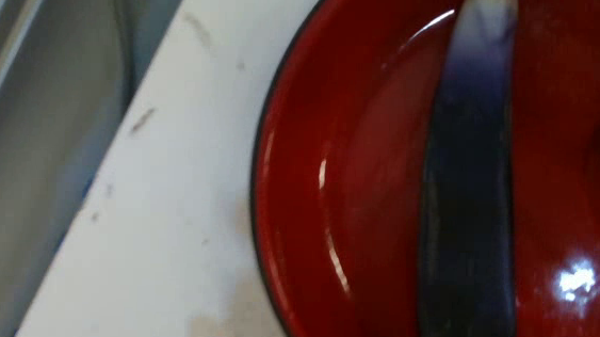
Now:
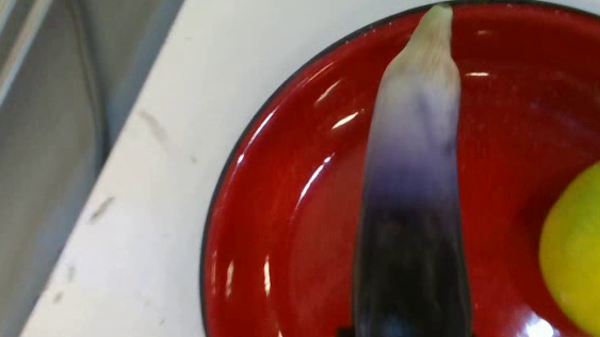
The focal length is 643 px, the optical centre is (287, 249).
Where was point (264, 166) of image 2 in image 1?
[322, 67]
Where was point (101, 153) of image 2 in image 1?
[128, 86]
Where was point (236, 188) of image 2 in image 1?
[291, 89]
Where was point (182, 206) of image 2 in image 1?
[228, 117]
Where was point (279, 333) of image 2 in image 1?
[333, 252]
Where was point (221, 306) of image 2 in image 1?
[273, 219]
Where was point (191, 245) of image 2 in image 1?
[237, 160]
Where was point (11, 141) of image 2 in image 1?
[38, 64]
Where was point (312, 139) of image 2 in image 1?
[375, 38]
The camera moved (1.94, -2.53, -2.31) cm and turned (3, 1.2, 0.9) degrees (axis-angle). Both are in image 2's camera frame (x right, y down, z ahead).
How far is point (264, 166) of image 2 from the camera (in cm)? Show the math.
In image 1: (322, 67)
Lens distortion: small
Corrected for the turn = (322, 67) rotated by (-3, -1.2, -0.9) degrees = (306, 103)
Parallax in y = 103 - 166 = -63 px
Pixels from centre = 103 - 249 = -146 px
Depth = (focal length * move down - pixels from centre * move ahead) / parallax = (643 * (-2.53) - (-146) * (-2.31)) / (-63) = (-1626.79 - 337.26) / (-63) = -1964.05 / (-63) = 31.2 cm
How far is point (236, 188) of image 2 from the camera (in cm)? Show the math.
In image 1: (291, 89)
Lens distortion: small
Corrected for the turn = (291, 89) rotated by (-3, -1.2, -0.9) degrees = (275, 124)
Parallax in y = 124 - 188 = -64 px
Pixels from centre = 124 - 249 = -125 px
Depth = (focal length * move down - pixels from centre * move ahead) / parallax = (643 * (-2.53) - (-125) * (-2.31)) / (-64) = (-1626.79 - 288.75) / (-64) = -1915.54 / (-64) = 29.9 cm
